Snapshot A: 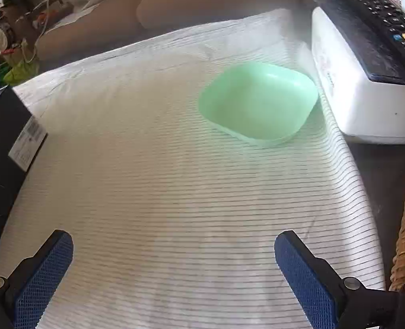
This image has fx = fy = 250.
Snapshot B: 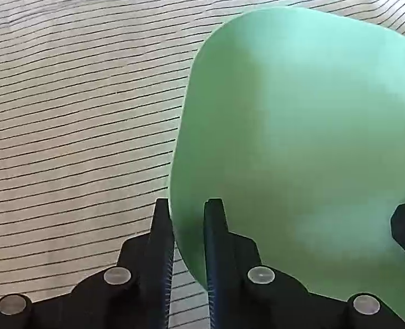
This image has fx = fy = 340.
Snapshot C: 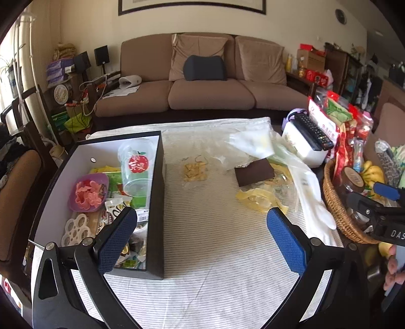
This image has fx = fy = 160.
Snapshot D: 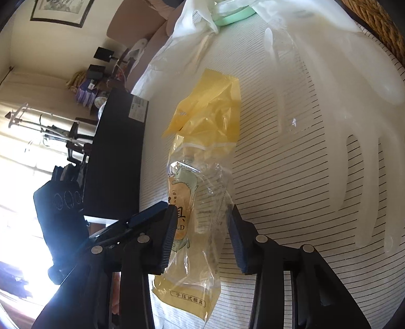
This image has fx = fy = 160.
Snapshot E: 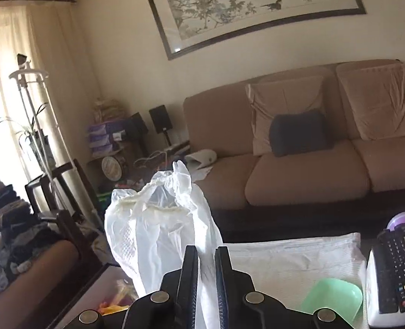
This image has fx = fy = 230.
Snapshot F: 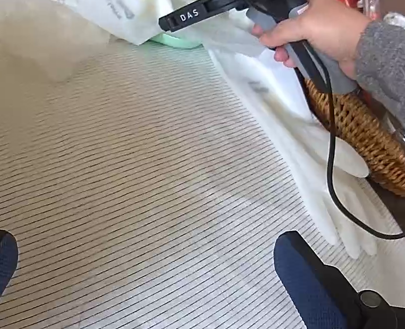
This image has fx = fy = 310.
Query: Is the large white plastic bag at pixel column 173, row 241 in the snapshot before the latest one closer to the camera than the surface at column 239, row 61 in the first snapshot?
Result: Yes.
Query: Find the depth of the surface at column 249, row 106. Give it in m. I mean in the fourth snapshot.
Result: 0.155
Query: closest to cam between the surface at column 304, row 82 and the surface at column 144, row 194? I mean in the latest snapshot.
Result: surface at column 144, row 194
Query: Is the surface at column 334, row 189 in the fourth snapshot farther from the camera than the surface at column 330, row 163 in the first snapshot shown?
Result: No.
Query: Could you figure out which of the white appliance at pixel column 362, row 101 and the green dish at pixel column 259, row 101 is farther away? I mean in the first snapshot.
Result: green dish
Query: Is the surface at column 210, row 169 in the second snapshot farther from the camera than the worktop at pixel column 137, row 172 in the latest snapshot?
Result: No.
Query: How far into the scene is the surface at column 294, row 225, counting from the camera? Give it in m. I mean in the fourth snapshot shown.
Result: 0.099
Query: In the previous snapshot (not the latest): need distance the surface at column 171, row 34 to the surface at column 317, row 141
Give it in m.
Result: 1.473
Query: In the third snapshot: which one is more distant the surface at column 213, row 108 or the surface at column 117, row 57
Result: surface at column 117, row 57
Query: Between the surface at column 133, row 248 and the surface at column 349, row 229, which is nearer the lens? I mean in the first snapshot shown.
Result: surface at column 349, row 229
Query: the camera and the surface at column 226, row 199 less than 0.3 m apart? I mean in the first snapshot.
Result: Yes.
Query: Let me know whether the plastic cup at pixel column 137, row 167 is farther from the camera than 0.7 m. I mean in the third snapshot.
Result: No.
